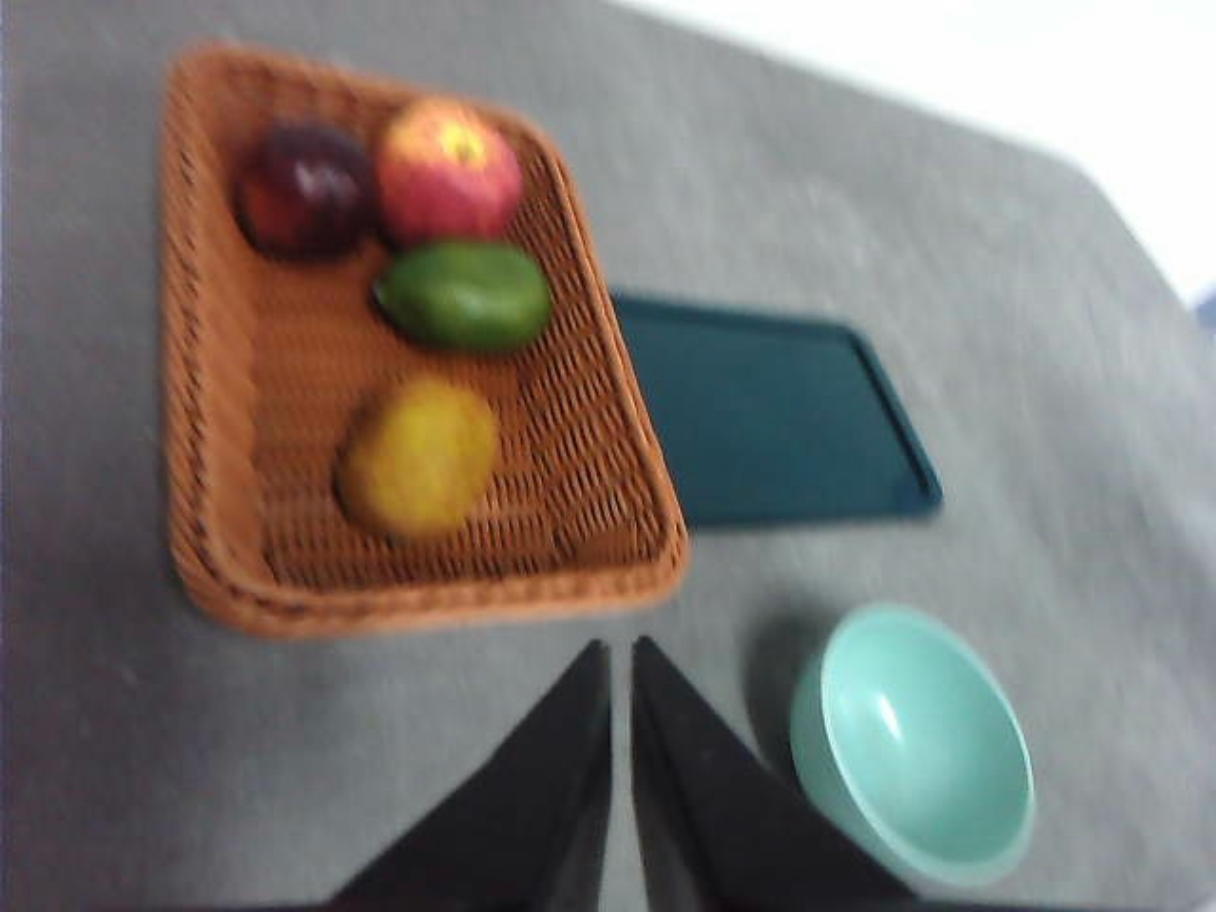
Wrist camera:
1. Width of the yellow fruit at (415, 466) please. No need to be exact.
58 mm
2. Length of the green fruit at (475, 295)? No need to be exact.
81 mm
3. Please tell me the depth of the bowl at (905, 736) as seen from the camera. No need to be exact.
439 mm
4. In the real world, how wide is the green fruit at (475, 295)? No need to be exact.
49 mm
5. Give an estimate of the distance between the dark purple fruit at (306, 185) and the yellow fruit at (415, 466). No need to be exact.
140 mm
